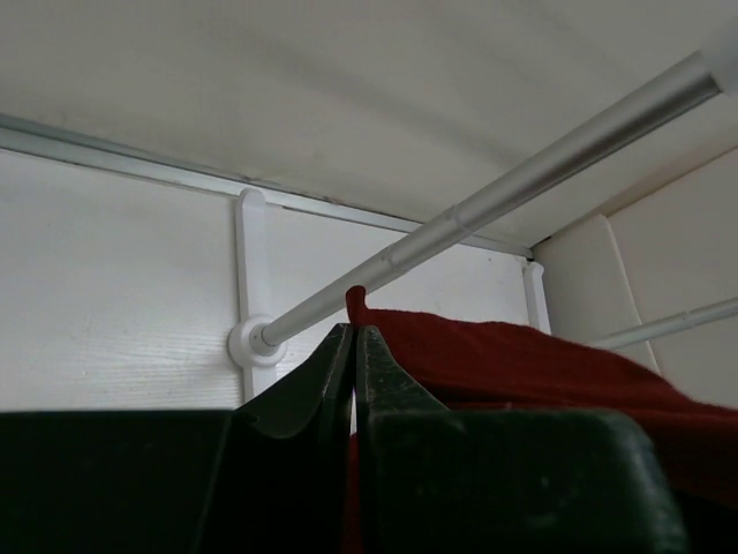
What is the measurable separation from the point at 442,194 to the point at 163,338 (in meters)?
0.440

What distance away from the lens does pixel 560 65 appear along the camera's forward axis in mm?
476

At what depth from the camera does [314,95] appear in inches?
18.54

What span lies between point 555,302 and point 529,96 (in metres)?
0.490

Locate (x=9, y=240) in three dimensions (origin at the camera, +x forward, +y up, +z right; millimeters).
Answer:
(407, 39, -331)

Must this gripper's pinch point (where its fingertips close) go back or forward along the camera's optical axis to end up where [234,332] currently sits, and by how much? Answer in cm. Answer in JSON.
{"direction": "forward", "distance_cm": 33.3}

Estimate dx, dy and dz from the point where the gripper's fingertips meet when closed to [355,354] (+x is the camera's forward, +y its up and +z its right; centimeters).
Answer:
(-3.1, -0.2, 0.2)

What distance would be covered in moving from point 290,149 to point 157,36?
19.0 centimetres

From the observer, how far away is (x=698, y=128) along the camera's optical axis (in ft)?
2.061

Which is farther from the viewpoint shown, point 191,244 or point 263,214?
point 263,214

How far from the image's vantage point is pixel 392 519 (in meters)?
0.030

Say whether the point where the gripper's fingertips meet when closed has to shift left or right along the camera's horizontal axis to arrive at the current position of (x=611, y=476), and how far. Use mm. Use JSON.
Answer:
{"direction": "right", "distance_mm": 23}

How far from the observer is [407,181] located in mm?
646

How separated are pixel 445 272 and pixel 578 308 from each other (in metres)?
0.303

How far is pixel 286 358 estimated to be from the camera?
0.523 metres

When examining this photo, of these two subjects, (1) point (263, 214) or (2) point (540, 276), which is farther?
(2) point (540, 276)

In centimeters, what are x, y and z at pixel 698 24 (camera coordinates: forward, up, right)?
(44.6, 25.8, 32.5)

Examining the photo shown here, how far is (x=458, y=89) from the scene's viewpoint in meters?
0.488

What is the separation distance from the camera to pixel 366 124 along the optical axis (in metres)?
0.523

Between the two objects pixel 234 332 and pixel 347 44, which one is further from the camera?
pixel 234 332

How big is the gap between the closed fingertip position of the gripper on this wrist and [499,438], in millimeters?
118

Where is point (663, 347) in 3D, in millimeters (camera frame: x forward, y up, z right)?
(730, -105, 476)

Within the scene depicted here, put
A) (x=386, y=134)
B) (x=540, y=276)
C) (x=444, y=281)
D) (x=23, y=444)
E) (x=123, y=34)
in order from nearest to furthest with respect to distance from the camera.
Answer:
1. (x=23, y=444)
2. (x=123, y=34)
3. (x=386, y=134)
4. (x=444, y=281)
5. (x=540, y=276)

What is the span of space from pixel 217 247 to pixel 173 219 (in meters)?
0.055

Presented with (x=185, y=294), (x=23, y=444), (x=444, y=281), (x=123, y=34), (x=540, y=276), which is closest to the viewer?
(x=23, y=444)

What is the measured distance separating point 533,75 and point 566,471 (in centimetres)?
53.6

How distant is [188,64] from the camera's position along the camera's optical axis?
415 mm
